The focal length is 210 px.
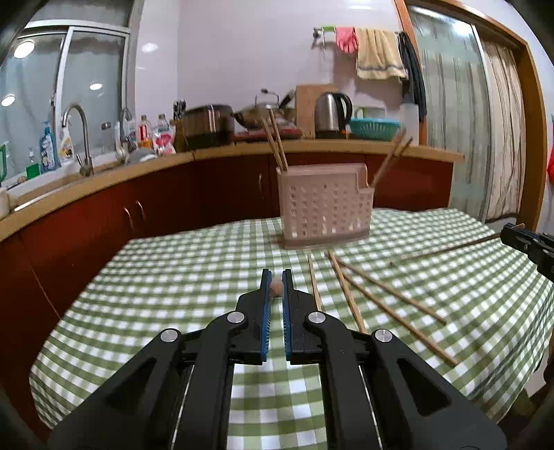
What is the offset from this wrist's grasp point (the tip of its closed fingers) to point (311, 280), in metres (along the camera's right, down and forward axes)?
(0.052, 0.052, 0.186)

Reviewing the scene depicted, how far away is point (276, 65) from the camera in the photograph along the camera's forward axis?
1111 millimetres

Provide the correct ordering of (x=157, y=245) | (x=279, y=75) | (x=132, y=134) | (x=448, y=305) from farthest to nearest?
(x=279, y=75)
(x=132, y=134)
(x=157, y=245)
(x=448, y=305)

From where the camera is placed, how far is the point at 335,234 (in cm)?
40.1

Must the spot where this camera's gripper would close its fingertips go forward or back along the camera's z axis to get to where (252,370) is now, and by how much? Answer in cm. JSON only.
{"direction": "forward", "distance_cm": 4.8}

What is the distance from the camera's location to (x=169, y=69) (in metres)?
1.203

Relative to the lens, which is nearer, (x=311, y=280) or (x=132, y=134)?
(x=311, y=280)

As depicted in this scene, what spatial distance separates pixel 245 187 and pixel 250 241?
18.58 inches

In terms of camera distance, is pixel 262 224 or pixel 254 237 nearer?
pixel 254 237

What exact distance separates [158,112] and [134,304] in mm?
1493

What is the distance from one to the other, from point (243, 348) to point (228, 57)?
5.510ft

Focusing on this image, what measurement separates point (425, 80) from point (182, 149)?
70.72 inches

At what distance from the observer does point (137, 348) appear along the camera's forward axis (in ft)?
0.610

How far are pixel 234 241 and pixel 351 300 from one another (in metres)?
0.282

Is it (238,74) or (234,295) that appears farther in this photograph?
(238,74)

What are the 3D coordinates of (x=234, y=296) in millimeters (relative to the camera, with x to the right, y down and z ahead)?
(-62, 105, 291)

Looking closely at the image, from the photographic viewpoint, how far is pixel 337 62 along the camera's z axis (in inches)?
39.48

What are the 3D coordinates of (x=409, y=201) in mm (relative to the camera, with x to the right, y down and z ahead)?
(504, -83, 705)

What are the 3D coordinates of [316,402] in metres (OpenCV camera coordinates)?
(0.036, 0.161, 0.140)

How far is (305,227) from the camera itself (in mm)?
390

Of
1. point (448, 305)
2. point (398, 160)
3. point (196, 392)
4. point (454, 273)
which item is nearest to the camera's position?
point (196, 392)

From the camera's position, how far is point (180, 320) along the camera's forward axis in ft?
0.797

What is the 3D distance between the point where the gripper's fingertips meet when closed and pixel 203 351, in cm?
7.9

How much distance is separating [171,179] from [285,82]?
942mm

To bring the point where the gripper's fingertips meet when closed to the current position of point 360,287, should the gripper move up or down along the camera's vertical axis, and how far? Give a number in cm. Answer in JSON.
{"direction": "down", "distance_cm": 5.8}

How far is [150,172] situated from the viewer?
65.6cm

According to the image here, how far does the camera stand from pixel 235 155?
2.741 ft
